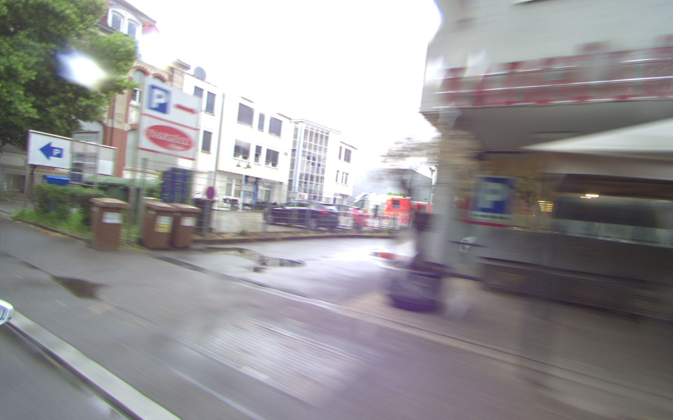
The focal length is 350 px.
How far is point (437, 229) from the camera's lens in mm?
5349

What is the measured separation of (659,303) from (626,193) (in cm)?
225

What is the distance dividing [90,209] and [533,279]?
988 cm

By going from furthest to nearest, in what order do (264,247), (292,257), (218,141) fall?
(218,141), (264,247), (292,257)

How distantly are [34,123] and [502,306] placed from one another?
18.1m

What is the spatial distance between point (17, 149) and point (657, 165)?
23868mm

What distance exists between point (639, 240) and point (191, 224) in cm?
992

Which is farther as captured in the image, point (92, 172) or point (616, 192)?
point (92, 172)

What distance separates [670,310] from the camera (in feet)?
19.0

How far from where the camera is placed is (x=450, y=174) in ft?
15.5

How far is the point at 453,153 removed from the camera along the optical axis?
4720mm

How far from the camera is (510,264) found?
685 cm

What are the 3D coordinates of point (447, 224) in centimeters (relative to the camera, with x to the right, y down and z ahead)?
(188, 8, 597)

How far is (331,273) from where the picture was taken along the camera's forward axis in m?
7.71

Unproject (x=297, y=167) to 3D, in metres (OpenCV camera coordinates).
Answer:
(-4.30, -5.34, 36.80)

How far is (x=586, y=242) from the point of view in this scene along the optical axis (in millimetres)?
7018

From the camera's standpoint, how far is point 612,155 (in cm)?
288

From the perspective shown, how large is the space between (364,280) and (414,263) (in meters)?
2.28

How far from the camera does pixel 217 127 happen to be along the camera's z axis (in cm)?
3004

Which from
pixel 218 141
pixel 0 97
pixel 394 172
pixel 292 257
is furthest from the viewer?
pixel 218 141

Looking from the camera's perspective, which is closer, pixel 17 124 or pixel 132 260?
pixel 132 260

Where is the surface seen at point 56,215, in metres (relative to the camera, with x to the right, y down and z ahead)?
(-7.26, -0.09, 8.91)
